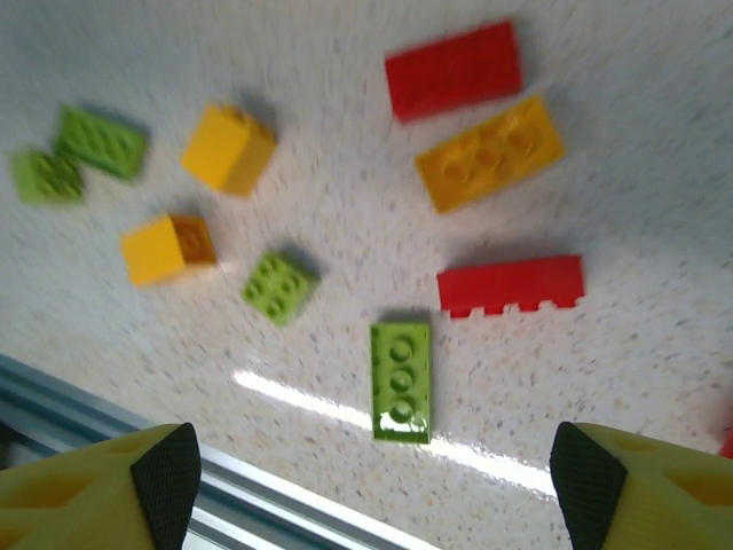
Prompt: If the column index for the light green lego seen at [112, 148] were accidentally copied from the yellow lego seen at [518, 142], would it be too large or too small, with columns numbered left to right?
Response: too large

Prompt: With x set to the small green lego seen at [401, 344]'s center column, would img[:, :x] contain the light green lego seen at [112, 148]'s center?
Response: yes

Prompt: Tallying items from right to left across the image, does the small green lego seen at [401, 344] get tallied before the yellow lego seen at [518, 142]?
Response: no

